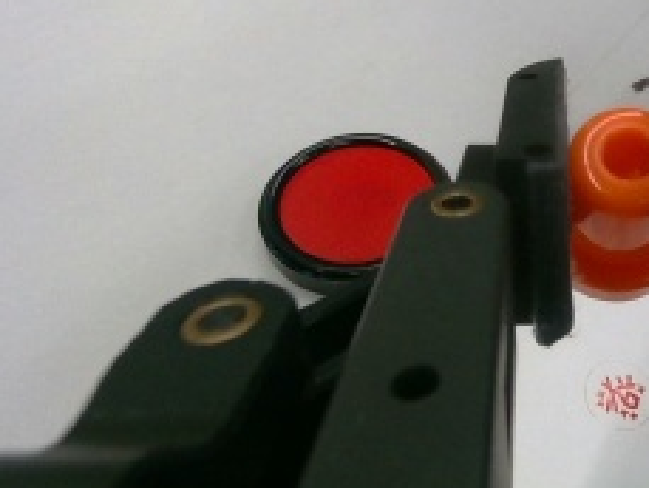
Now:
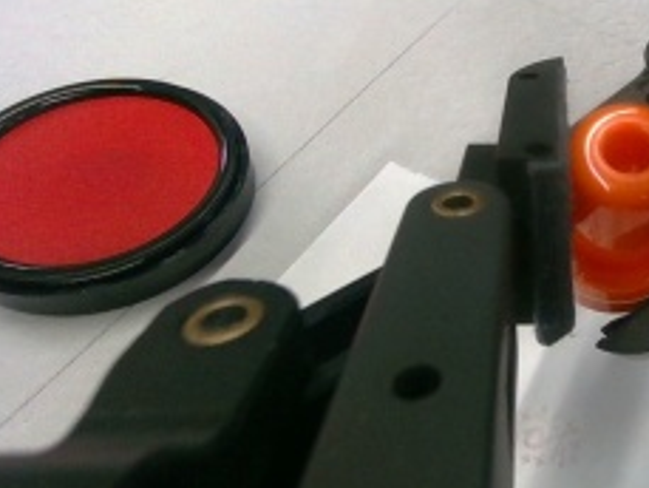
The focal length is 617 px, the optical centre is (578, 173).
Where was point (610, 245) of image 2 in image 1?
moved
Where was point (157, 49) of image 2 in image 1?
[374, 109]
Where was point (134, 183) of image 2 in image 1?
[384, 208]
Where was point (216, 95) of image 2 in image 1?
[423, 145]
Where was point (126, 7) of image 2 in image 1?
[348, 76]
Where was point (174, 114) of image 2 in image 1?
[402, 160]
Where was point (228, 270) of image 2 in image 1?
hidden
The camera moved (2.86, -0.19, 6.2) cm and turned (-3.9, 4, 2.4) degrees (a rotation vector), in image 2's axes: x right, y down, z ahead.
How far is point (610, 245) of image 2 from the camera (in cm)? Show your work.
Same point in image 1: it moved, so can't triangulate
Depth by eye ≈ 10.4 cm
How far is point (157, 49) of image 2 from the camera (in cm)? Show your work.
Same point in image 1: (374, 109)
Lens distortion: small
Without the rotation = (374, 109) rotated by (3.9, -4, -2.4) degrees = (319, 74)
Parallax in x = 319 - 157 = 162 px
Pixels from centre = 319 - 578 = -259 px
Depth = (focal length * move right - pixels from centre * move ahead) / parallax = (617 * 2.86 - (-259) * 6.2) / 162 = (1764.62 - (-1605.8)) / 162 = 3370.42 / 162 = 20.8 cm
